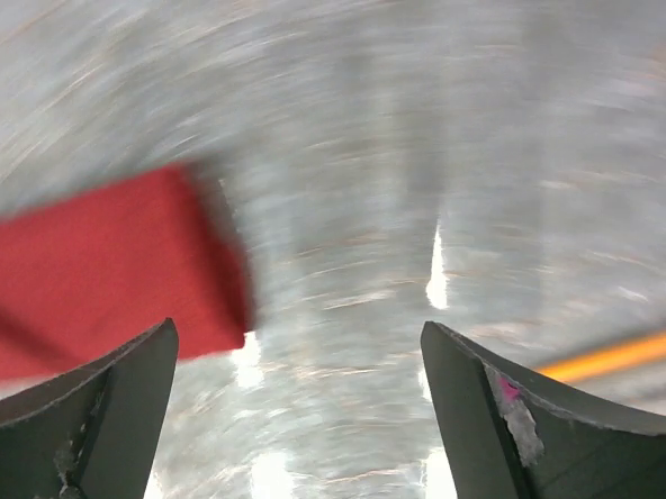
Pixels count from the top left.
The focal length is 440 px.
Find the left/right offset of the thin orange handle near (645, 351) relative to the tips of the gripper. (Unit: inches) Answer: 6.7 in to the right.
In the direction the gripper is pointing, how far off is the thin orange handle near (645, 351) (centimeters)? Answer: Estimated 2.6 cm.
